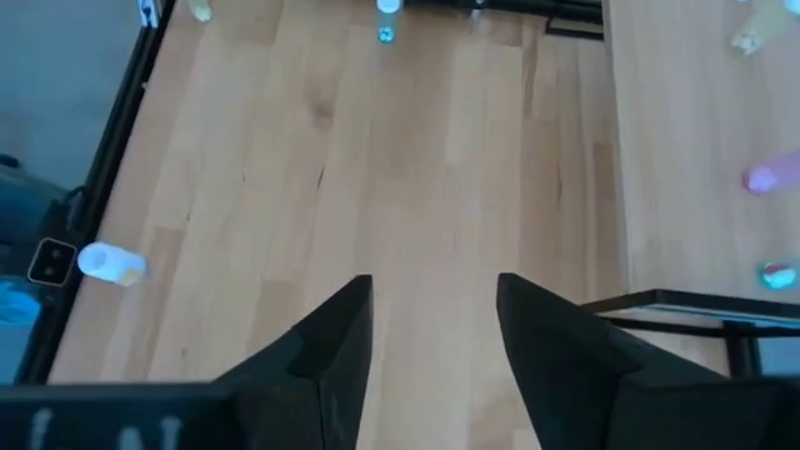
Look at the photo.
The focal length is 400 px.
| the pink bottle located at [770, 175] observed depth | 326 mm. |
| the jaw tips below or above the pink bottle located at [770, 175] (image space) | Below. |
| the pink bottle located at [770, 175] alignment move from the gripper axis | Right: 293 mm / down: 25 mm. |
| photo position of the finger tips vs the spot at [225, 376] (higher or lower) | Higher. |
